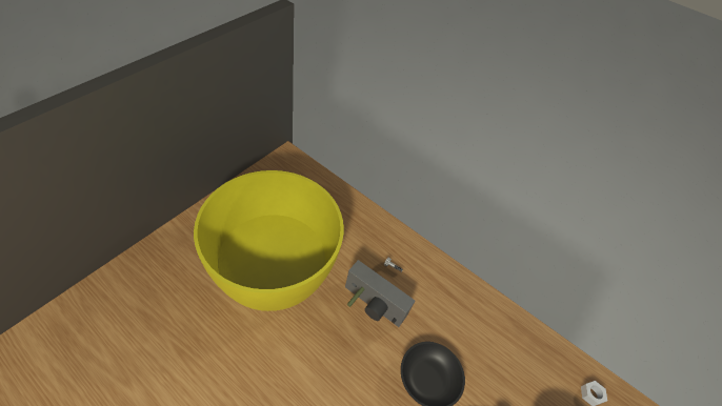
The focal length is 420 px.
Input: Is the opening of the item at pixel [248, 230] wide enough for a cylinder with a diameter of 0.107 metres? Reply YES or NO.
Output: YES
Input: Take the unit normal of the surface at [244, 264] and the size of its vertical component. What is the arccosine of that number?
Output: 0°
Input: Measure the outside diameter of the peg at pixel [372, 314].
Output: 0.025 metres
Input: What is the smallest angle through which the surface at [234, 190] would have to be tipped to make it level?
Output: 85°
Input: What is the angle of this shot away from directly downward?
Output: 39°
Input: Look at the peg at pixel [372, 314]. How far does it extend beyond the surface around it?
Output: 0.021 metres
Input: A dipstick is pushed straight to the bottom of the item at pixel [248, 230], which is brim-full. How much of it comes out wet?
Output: 0.086 metres
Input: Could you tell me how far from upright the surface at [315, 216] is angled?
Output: 13°
